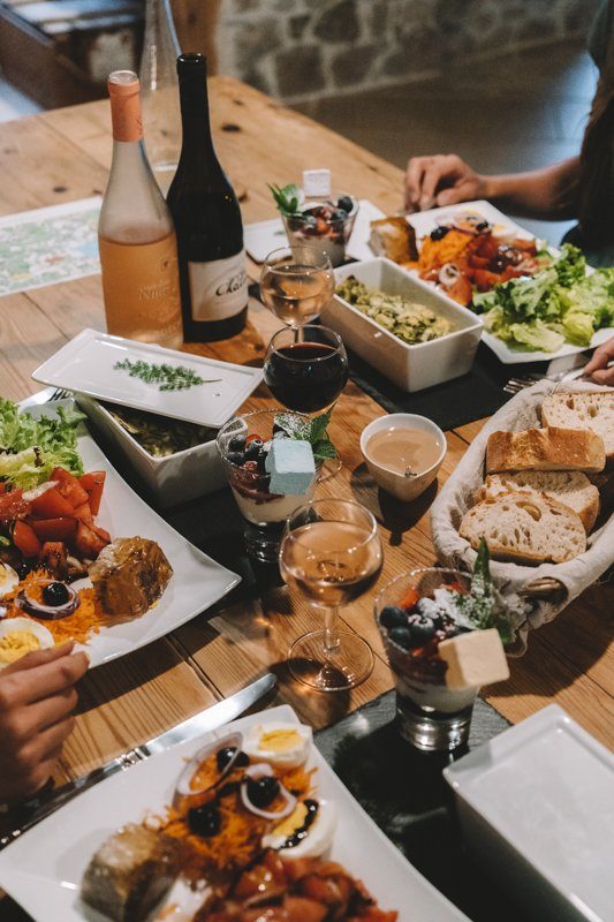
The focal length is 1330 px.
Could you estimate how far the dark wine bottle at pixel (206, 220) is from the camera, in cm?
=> Estimated at 127.7 centimetres.
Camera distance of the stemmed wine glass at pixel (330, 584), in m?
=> Around 0.914 metres.
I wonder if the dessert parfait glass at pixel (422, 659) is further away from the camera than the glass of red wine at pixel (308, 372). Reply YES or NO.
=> NO
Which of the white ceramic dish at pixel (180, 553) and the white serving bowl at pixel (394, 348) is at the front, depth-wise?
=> Closer: the white ceramic dish
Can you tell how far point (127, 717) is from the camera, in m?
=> Maybe 0.944 metres.
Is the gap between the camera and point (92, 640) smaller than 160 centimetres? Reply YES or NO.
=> YES
